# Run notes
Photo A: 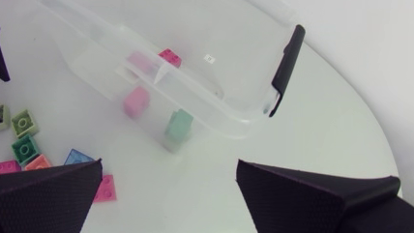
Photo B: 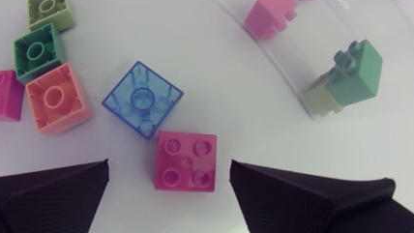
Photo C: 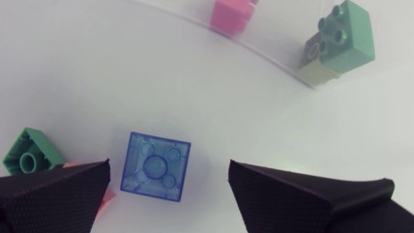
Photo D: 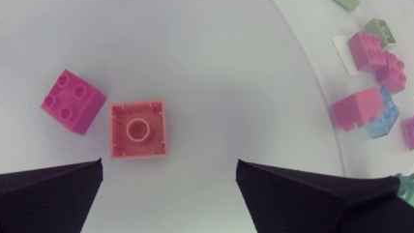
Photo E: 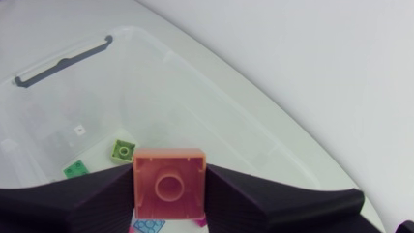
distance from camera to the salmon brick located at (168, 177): 9.4 centimetres
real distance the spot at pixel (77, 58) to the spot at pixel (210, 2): 38.9 centimetres
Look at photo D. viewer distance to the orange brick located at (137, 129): 12.1 centimetres
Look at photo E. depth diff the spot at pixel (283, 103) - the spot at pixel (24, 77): 36.0 centimetres
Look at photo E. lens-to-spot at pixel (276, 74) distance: 48.8 centimetres
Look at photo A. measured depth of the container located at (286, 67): 15.9 centimetres
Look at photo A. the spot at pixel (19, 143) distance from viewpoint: 20.5 centimetres
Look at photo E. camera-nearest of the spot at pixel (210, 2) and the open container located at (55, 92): The open container located at (55, 92)
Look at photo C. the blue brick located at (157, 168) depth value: 10.8 centimetres
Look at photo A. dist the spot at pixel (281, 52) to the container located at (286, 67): 3.4 centimetres
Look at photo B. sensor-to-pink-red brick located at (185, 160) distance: 11.1 centimetres
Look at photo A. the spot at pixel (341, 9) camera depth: 41.2 centimetres
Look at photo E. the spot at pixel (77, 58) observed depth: 20.2 centimetres
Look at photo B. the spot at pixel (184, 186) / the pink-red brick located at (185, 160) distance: 1.4 centimetres
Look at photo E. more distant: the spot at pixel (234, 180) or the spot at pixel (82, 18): The spot at pixel (82, 18)
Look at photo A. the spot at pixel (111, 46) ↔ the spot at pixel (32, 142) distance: 19.0 centimetres
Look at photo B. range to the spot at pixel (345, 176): 15.9 centimetres
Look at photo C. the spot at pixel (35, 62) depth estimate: 12.6 centimetres
